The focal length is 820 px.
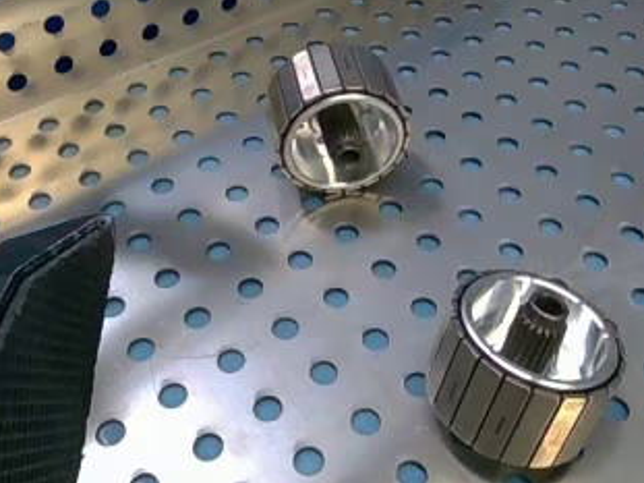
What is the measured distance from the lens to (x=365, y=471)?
0.567 feet

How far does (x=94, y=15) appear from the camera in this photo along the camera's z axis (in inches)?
9.60

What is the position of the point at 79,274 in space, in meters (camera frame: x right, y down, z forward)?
(-0.026, 0.004, 0.088)

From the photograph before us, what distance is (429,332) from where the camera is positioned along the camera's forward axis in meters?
0.195

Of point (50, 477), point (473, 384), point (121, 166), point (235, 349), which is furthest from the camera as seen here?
point (121, 166)

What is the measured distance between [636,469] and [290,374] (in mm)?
75

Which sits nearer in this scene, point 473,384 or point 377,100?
point 473,384

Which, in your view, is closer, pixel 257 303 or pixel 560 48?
pixel 257 303

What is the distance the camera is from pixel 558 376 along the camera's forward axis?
0.521ft

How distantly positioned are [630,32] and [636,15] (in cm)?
1.2

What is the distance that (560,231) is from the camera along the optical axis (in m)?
0.217

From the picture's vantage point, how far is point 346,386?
7.31 inches

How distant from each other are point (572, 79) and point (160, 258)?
14.2 centimetres

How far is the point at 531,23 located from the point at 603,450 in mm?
160

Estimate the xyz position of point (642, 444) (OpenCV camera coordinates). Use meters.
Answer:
(0.067, 0.042, 0.176)

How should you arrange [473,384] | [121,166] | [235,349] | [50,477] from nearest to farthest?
1. [50,477]
2. [473,384]
3. [235,349]
4. [121,166]

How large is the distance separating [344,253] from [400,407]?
0.147ft

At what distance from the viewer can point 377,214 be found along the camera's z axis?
0.220 m

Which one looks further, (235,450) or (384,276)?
(384,276)

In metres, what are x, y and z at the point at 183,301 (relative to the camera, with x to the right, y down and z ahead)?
(-0.034, 0.014, 0.201)

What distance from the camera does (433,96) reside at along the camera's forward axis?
0.256 metres

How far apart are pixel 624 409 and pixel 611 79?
0.388 ft

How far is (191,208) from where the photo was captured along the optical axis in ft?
0.729
